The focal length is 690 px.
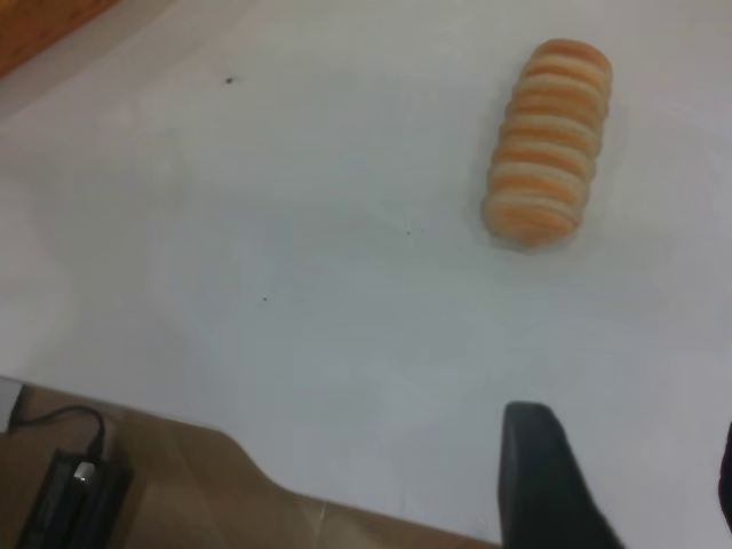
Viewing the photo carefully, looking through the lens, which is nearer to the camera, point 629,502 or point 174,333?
point 629,502

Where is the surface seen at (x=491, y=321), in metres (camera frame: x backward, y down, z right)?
(-0.432, 0.026, 0.081)

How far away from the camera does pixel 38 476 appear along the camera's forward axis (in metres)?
1.23

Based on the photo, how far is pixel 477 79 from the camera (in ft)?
1.61

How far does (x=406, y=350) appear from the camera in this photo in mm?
428

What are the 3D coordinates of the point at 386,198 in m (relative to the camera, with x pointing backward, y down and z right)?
(-0.465, -0.054, 0.017)

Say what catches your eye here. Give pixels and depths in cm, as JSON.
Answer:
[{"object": "bread", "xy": [548, 156], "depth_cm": 42.6}]

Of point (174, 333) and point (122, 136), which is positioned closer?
point (174, 333)

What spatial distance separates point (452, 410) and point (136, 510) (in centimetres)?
97.4

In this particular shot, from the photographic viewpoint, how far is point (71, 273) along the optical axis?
45.9 cm

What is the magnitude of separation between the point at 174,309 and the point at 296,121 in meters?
0.15

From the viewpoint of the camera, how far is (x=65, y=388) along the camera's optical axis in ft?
1.42

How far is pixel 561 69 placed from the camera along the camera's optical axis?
0.45 m

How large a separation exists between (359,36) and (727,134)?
261 mm

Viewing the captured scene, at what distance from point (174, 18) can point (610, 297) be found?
370mm

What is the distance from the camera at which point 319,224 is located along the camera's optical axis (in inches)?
18.13

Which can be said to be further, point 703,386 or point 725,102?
point 725,102

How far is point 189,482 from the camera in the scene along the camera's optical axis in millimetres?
1221
